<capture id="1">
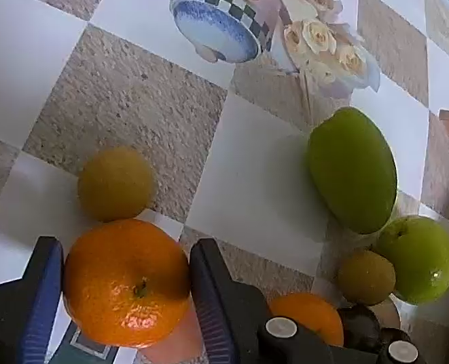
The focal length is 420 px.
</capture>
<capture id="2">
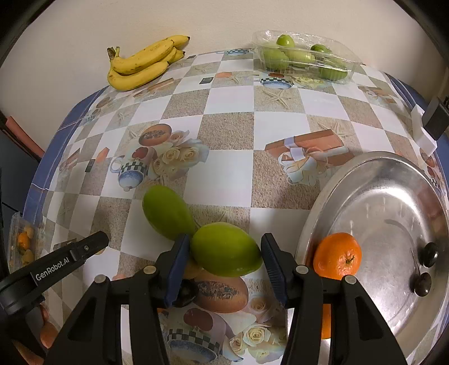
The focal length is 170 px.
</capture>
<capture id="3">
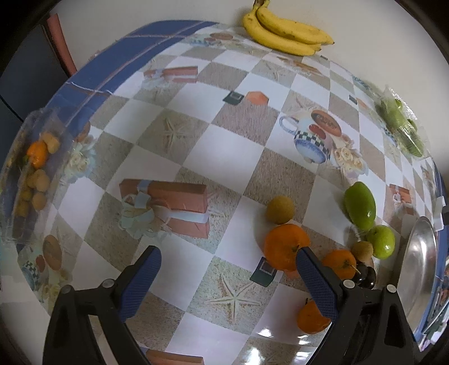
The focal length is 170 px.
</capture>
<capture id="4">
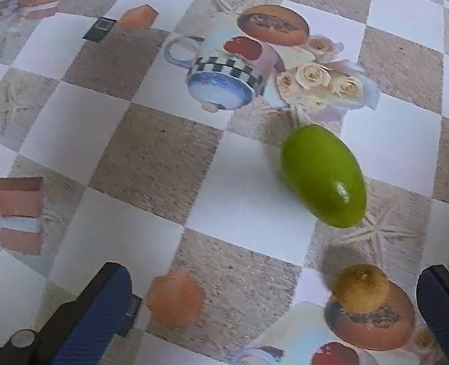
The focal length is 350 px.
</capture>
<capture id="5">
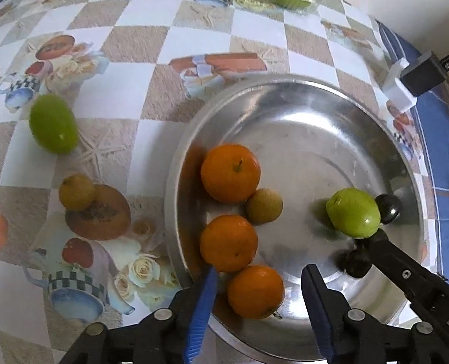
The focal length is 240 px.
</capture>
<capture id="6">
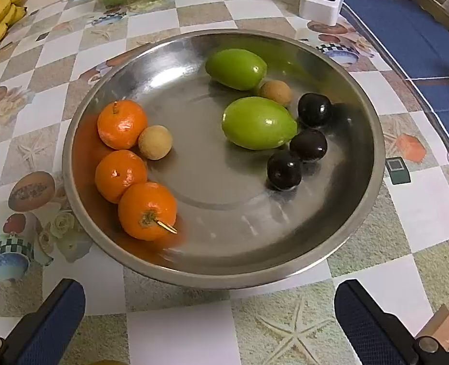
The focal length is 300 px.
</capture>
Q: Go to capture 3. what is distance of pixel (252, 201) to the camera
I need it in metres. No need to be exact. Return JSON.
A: {"value_m": 0.16}
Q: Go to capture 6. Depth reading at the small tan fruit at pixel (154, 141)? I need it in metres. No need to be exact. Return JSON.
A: {"value_m": 0.21}
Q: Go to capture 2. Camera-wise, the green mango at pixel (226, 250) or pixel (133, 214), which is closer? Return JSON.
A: {"value": "green mango at pixel (226, 250)"}
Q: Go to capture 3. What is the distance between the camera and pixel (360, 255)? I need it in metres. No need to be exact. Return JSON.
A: {"value_m": 0.14}
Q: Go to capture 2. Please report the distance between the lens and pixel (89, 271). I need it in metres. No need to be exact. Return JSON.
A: {"value_m": 0.15}
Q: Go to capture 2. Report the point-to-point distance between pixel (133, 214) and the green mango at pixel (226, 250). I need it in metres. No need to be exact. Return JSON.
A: {"value_m": 0.12}
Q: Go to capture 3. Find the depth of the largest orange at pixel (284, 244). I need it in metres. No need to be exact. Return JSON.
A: {"value_m": 0.12}
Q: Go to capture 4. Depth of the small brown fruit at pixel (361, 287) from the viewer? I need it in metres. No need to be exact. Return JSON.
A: {"value_m": 0.15}
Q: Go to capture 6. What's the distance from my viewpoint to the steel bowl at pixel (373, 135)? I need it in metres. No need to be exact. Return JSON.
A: {"value_m": 0.19}
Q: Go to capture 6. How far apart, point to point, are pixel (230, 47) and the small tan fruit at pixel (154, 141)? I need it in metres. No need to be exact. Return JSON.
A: {"value_m": 0.13}
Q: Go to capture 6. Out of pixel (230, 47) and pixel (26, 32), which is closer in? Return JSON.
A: {"value": "pixel (230, 47)"}
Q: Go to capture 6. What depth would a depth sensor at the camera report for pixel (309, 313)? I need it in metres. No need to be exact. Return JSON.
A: {"value_m": 0.16}
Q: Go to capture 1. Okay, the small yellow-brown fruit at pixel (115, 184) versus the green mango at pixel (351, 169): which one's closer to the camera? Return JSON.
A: {"value": "small yellow-brown fruit"}
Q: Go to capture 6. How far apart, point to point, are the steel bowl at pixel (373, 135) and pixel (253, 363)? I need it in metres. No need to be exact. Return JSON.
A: {"value_m": 0.17}
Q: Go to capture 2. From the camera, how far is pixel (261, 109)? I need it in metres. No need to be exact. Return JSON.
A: {"value_m": 0.19}
